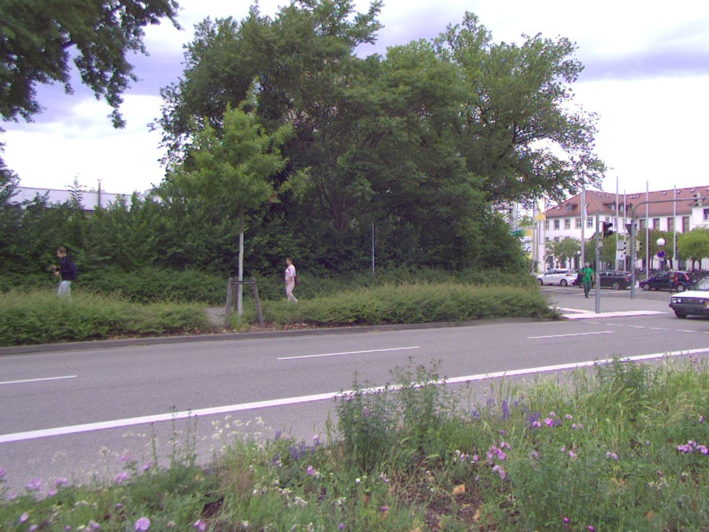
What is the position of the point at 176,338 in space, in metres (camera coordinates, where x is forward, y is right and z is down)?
(11.21, -3.60, 1.42)

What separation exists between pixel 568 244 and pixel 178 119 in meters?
66.7

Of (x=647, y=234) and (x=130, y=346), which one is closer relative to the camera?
(x=130, y=346)

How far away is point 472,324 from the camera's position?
1409 cm

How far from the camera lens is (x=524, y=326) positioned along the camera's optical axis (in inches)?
537

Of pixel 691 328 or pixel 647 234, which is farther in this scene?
pixel 647 234

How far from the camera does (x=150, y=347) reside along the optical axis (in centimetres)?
1006

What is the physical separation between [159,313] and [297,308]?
3.28 m

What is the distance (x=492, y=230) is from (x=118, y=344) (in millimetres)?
21201

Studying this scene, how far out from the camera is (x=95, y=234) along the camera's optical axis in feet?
57.4

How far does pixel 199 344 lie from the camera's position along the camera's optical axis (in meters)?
10.4

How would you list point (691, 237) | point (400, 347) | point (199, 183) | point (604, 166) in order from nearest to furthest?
1. point (400, 347)
2. point (199, 183)
3. point (604, 166)
4. point (691, 237)

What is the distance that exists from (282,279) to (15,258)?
8.35 m

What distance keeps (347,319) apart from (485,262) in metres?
14.7

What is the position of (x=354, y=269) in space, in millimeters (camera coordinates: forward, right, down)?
(22203, -13, 154)

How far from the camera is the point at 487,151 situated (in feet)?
108

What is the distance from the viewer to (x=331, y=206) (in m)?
26.0

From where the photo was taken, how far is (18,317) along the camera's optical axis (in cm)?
1031

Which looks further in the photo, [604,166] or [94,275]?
[604,166]

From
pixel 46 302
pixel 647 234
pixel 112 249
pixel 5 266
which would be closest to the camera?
pixel 46 302

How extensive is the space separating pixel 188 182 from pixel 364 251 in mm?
11711

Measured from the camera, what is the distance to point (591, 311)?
1830cm

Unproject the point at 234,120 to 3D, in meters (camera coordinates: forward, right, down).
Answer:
(12.70, -2.78, -3.24)
